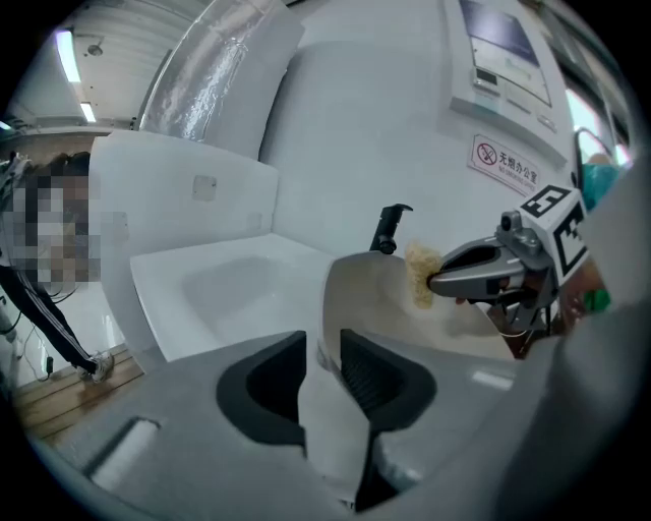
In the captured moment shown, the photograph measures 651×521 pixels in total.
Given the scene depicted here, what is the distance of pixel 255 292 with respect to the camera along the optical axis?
0.741 ft

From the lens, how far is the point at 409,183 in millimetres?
354

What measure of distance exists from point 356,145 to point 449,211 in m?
0.32

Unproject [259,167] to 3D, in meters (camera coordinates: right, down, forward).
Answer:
(-0.196, -0.277, 0.414)

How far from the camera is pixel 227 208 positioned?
36.6 centimetres

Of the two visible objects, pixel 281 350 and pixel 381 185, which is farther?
pixel 381 185

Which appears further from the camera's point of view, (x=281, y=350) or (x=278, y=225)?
(x=278, y=225)

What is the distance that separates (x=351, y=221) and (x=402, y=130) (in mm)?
303

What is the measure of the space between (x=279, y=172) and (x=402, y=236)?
1.494 ft

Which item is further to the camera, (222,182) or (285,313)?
(222,182)

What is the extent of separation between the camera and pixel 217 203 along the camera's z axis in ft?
1.10

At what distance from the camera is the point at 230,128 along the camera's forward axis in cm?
31.8

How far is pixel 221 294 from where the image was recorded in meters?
0.19

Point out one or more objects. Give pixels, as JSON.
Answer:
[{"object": "pan", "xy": [381, 296]}]

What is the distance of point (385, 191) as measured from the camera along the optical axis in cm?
38.3

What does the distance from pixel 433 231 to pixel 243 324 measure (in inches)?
17.94

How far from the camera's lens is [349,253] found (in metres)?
0.46

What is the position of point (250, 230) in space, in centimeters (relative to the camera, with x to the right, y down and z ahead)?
(-23.5, -8.6, 46.3)
